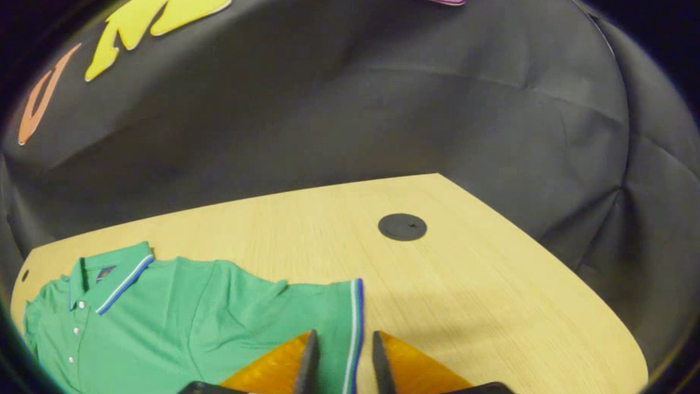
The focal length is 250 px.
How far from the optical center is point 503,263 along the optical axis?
20.5 cm

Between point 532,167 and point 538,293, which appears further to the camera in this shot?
point 532,167

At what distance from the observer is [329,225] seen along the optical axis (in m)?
0.275

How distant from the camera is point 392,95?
326 millimetres

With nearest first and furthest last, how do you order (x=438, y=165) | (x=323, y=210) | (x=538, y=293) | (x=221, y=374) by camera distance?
(x=221, y=374), (x=538, y=293), (x=323, y=210), (x=438, y=165)

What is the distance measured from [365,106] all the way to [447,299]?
29.8cm

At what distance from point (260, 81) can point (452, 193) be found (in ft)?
1.095

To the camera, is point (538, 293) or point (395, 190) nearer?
point (538, 293)

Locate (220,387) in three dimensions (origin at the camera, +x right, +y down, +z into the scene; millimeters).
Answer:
(-50, 78, 53)

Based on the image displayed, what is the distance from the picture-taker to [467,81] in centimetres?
30.4

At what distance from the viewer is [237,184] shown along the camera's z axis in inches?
14.79

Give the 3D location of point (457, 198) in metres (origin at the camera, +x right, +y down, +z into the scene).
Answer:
(0.156, -0.001, 0.332)

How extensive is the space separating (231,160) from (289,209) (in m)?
0.146

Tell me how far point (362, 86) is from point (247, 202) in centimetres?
25.2

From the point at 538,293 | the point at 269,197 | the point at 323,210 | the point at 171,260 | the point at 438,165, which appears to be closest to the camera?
the point at 538,293

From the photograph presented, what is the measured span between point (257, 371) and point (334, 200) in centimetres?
26.6

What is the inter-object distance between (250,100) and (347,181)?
21.3 centimetres

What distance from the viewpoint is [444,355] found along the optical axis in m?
0.125

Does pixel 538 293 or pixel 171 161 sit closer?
pixel 538 293

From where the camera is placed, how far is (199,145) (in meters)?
0.323

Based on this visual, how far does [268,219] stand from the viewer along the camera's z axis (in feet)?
0.955

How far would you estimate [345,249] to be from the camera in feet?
0.773

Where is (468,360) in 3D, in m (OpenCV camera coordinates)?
(0.084, 0.125, 0.117)
